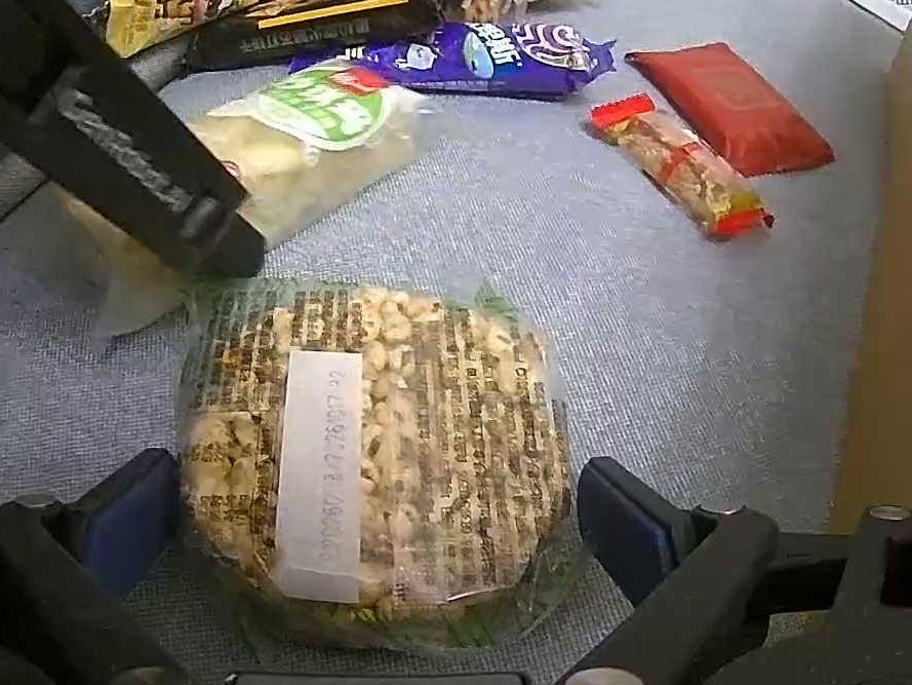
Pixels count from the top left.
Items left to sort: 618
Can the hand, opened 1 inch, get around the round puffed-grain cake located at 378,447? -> nope
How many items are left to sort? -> There are 618 items left to sort.
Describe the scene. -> Several packaged snacks lie on a grey cloth surface. A round puffed-grain cake in a clear wrapper sits between the gripper's jaws, with purple, red and other packages farther back.
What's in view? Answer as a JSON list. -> ["round puffed-grain cake in clear wrapper", "clear and green snack package", "purple snack package", "black package", "yellow package", "red packet", "small clear-wrapped snack with red ends", "black gripper", "grey cloth surface"]
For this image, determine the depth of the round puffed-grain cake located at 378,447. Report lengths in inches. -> 4.9 inches
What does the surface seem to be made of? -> Grey woven fabric
